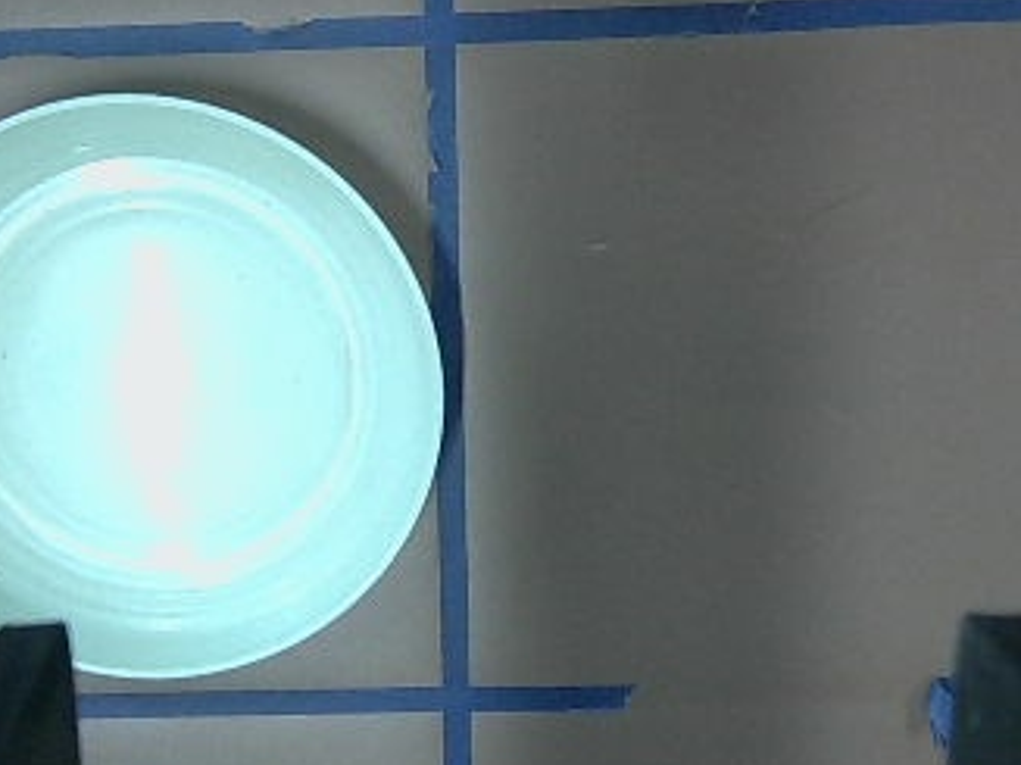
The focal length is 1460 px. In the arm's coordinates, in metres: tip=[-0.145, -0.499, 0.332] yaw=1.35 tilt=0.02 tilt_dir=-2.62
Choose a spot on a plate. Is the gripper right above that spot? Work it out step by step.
Plate: at (142, 373)
Spot straight below the gripper: (480, 232)
Gap right in the image ≈ -0.116 m
Gap up in the image ≈ -0.045 m
Image right, in the arm's axes = (cos(yaw), sin(yaw)) = (cos(1.35), sin(1.35)) = (0.219, 0.976)
Image up, in the arm's axes = (-sin(yaw), cos(yaw)) = (-0.976, 0.219)
Move = gap right * image right + gap up * image up = -0.116 * (0.219, 0.976) + (-0.045) * (-0.976, 0.219) = (0.019, -0.123) m
New position = tip + move = (-0.145, -0.499) + (0.019, -0.123) = (-0.126, -0.622) m
Distance to move = sqrt(0.019^2 + (-0.123)^2) = 0.124 m
Lined up (within 0.02 m)? 0.124 >= 0.02, so no
